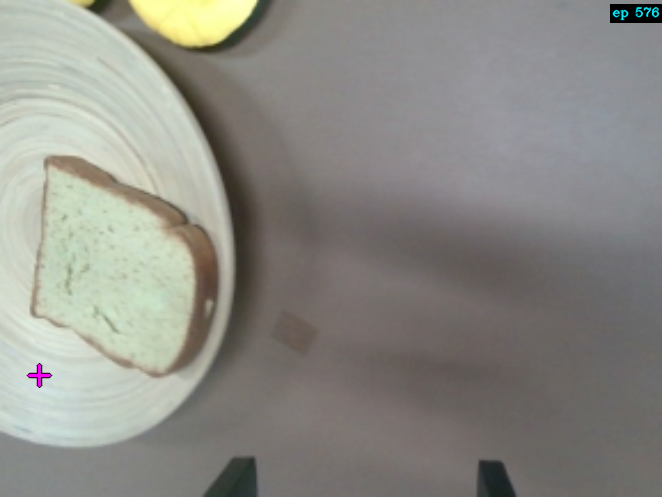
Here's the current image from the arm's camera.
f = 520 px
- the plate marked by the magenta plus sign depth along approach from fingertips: 22.3 centimeters
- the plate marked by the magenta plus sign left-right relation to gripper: Left
